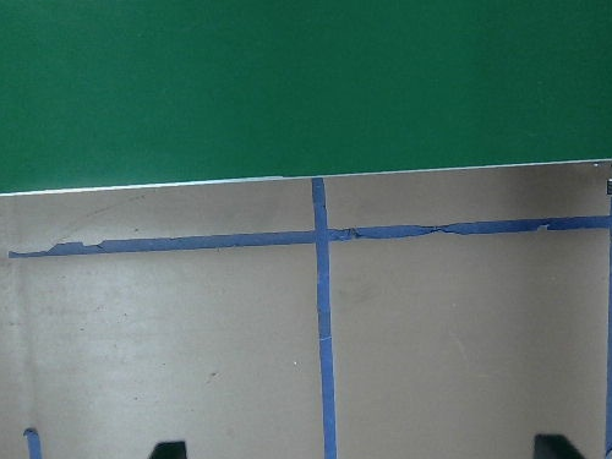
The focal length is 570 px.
From the look of it, the spot at pixel (550, 440) is 136 mm from the camera.
The distance of the spot at pixel (550, 440) from the spot at pixel (350, 451) is about 371 mm.
From the camera's viewpoint, the closer of the spot at pixel (214, 129) and the spot at pixel (274, 241) is the spot at pixel (214, 129).
Of the two, the spot at pixel (76, 440) and the spot at pixel (529, 108), the farther is the spot at pixel (76, 440).
As the crow flies, the spot at pixel (529, 108) to the spot at pixel (427, 267) is 149 mm.
Between the spot at pixel (214, 129) and the spot at pixel (274, 241), the distance is 117 mm.
The distance from the camera to the spot at pixel (427, 267) comes out to 463 mm.
The range from the camera to the spot at pixel (350, 451) is 480 mm.
